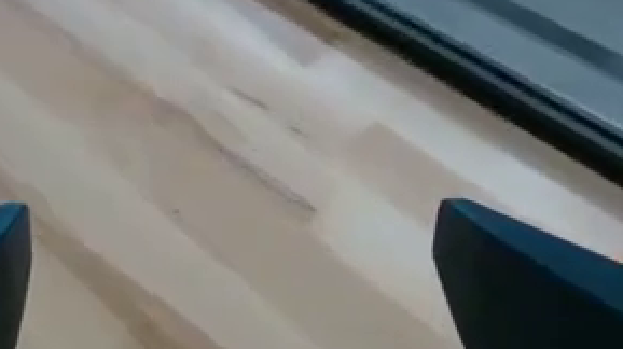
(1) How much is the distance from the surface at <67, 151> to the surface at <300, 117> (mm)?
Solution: 137 mm
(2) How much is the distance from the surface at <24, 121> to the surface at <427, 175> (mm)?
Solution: 232 mm
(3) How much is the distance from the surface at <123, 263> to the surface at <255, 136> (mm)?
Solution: 107 mm
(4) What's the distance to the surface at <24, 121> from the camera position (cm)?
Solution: 39.1 cm
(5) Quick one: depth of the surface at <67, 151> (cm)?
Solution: 38.3 cm
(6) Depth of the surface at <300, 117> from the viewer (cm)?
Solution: 41.8 cm
